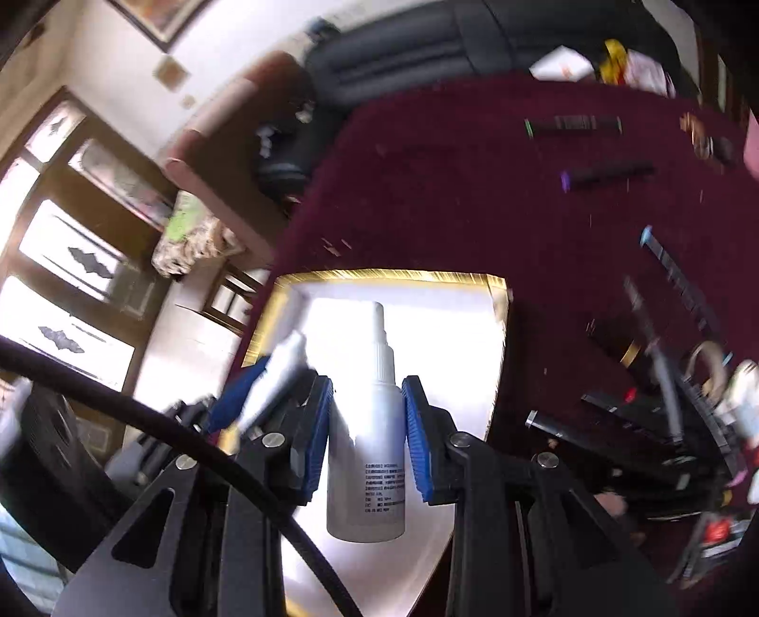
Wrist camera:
Q1. relative to the maroon cloth located at <433, 178>, is the white bottle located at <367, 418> down or up in the photo
Format: JSON
A1. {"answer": "down"}

Q2. Is the width of the white bottle over 0.05 m? Format: JSON
A2. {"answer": false}

Q3. With respect to the camera, is the maroon cloth located at <433, 178> moved farther or closer when it's brought to the white bottle? Format: JSON
A3. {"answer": "closer"}

